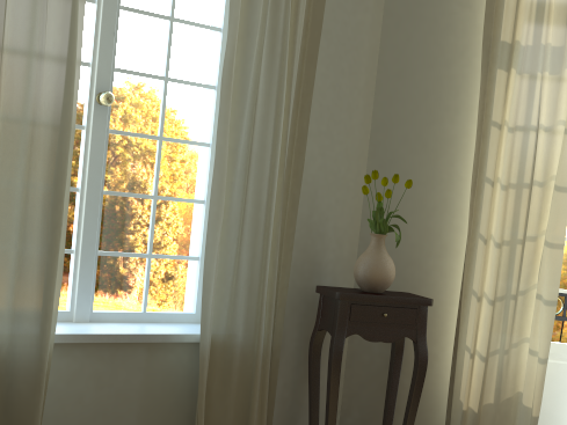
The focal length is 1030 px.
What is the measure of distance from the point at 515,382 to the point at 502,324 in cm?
33

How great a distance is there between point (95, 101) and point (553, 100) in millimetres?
2268

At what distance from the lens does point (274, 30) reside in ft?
15.9

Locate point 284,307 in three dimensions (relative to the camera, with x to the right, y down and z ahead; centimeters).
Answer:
(1, 46, 497)

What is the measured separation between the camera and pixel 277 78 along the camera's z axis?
4.86 m

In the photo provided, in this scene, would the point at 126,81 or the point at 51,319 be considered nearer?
the point at 51,319

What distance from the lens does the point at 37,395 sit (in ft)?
13.5

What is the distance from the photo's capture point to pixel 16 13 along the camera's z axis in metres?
4.11

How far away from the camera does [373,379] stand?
548cm

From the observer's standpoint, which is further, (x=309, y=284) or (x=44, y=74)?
(x=309, y=284)

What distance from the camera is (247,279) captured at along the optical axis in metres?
4.86

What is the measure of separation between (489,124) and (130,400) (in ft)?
7.46

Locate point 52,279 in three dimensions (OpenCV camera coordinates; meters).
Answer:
(-0.92, 0.27, 4.13)

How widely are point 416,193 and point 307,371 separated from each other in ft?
3.62

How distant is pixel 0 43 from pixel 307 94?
1536mm

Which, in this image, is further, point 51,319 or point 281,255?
point 281,255

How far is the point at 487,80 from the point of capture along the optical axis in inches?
207

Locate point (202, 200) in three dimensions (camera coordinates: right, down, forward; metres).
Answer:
(-0.41, -0.06, 5.25)

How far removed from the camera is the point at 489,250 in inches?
207

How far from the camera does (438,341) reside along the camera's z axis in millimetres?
5441

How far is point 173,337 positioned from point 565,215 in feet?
6.77

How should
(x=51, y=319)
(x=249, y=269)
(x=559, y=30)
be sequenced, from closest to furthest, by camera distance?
(x=51, y=319) < (x=249, y=269) < (x=559, y=30)

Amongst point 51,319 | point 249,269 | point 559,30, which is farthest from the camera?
point 559,30
